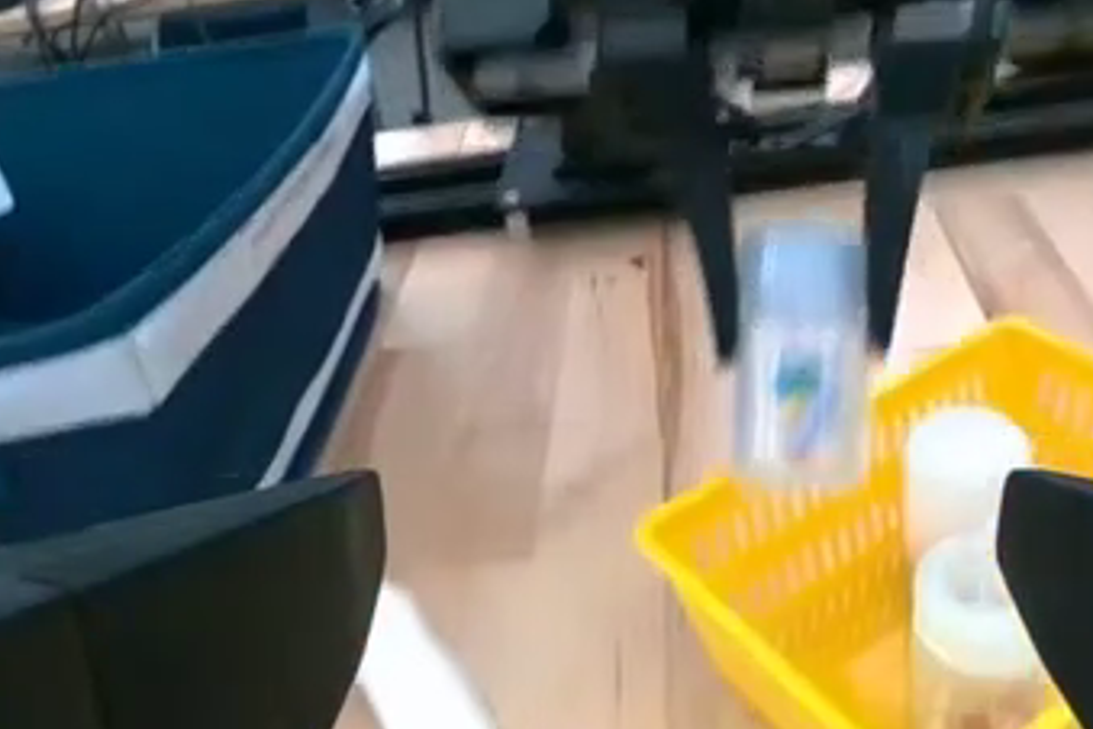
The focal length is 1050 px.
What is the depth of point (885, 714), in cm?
29.0
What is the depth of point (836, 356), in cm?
25.1
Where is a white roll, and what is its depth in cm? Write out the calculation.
Pixel: (440, 727)
Edge pixels: (374, 718), (461, 675)
Size in pixels = √((461 - 374)² + (718 - 675)²) = 97 px
True size ≈ 2.7 cm
Distance = focal length · true size / size in pixels = 1050 · 2.7 / 97 = 29.2 cm
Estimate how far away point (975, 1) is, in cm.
25.7
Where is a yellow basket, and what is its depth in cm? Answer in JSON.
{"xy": [781, 562], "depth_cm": 30.1}
